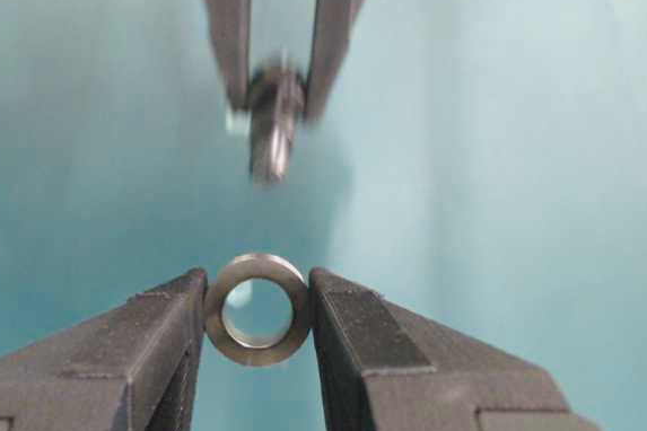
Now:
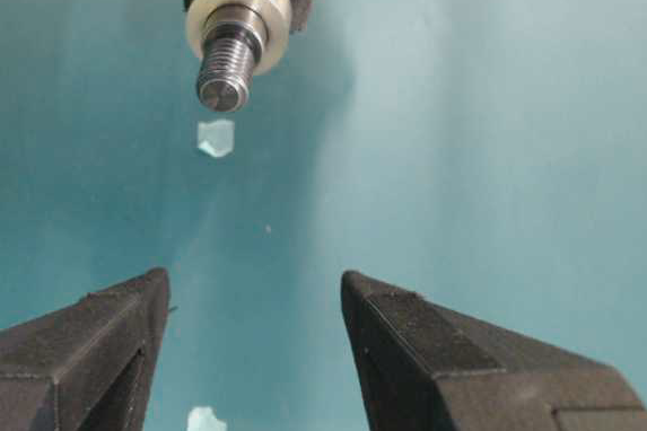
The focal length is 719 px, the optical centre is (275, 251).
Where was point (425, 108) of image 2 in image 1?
[424, 235]
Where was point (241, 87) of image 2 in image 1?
moved
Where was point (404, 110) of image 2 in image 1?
[407, 236]
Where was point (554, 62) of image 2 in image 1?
[535, 192]
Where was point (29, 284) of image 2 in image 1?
hidden
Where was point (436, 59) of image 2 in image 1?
[431, 193]
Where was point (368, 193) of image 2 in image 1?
hidden
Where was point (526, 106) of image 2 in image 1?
[514, 230]
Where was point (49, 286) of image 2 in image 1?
hidden
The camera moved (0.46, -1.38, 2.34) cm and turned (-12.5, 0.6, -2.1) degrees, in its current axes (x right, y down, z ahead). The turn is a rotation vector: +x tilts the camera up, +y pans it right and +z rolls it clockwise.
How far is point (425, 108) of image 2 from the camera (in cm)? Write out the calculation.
Match in image 1: (424, 235)
Lens distortion: small
With the camera's turn undone = (424, 235) rotated by (12.5, -0.6, 2.1) degrees = (424, 81)
Parallax in y = 81 - 108 = -27 px
Pixels from centre = 81 - 251 = -170 px
Depth = (focal length * move down - pixels from centre * move ahead) / parallax = (719 * (-1.38) - (-170) * 2.34) / (-27) = (-992.22 - (-397.8)) / (-27) = -594.42 / (-27) = 22.0 cm
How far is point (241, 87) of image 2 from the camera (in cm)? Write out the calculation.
Match in image 1: it moved, so can't triangulate
Estimated depth ~ 12.2 cm
